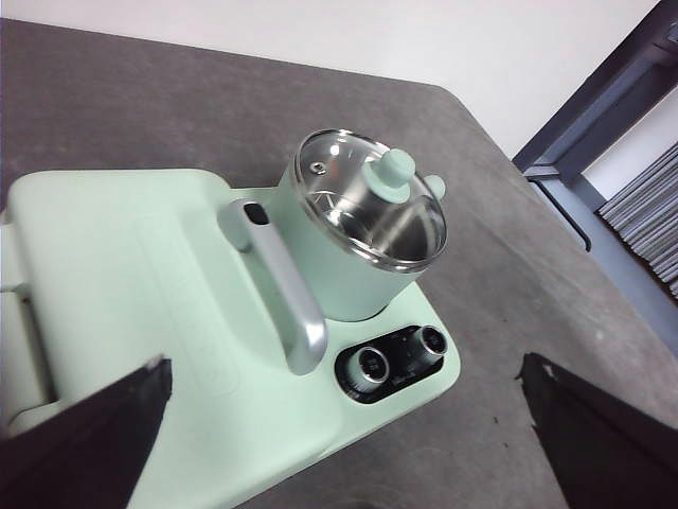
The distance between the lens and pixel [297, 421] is 31.7 cm.
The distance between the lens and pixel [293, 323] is 33.0 cm.
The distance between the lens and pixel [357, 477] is 41.6 cm.
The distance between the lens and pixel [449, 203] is 79.0 cm.
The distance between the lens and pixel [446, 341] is 46.2 cm.
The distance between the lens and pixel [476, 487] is 47.1 cm.
